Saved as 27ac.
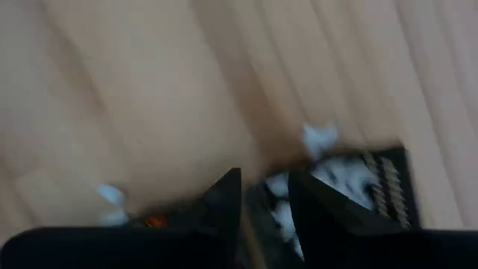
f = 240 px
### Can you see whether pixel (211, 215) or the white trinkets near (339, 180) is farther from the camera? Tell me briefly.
The white trinkets near (339, 180) is further away.

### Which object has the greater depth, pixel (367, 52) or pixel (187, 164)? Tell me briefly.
Pixel (187, 164) is deeper.

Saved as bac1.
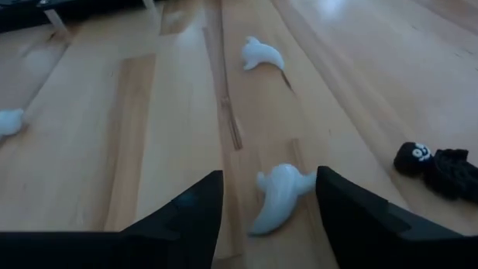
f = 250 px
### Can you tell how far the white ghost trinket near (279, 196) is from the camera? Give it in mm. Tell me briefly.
Around 103mm.

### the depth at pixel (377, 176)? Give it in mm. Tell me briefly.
110mm, roughly.

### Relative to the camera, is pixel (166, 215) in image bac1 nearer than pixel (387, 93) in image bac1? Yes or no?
Yes.

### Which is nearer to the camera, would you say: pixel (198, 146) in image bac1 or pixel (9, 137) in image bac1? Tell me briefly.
Pretty sure it's pixel (198, 146) in image bac1.

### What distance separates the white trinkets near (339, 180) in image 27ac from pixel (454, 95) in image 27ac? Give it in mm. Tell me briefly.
About 113mm.

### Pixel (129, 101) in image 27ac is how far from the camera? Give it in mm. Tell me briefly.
Roughly 218mm from the viewpoint.

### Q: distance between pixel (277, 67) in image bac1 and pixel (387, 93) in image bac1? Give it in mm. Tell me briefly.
About 71mm, straight-line.

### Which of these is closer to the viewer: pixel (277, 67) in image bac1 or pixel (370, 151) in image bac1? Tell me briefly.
Pixel (370, 151) in image bac1.

